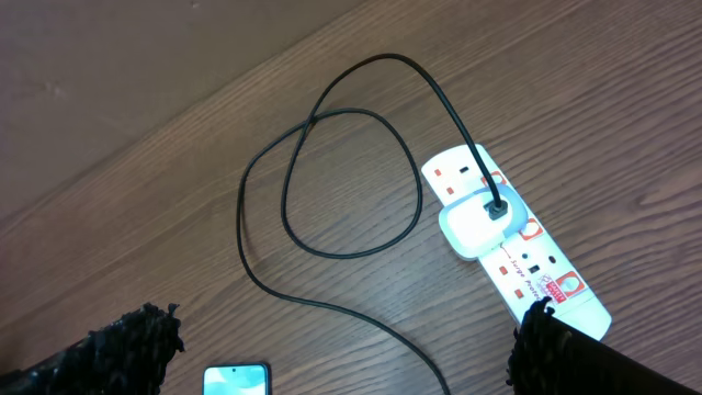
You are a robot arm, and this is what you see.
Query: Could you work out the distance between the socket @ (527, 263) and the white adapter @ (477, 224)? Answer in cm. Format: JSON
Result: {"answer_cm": 6.0}
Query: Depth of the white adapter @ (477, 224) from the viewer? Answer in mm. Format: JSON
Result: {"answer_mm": 296}
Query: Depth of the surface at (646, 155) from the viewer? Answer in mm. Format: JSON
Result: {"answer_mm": 330}
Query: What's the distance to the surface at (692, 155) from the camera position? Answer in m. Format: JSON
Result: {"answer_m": 0.319}
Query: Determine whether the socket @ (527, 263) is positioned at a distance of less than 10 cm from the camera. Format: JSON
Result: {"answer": false}
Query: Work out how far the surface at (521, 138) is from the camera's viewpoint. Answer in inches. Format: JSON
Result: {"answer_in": 14.4}
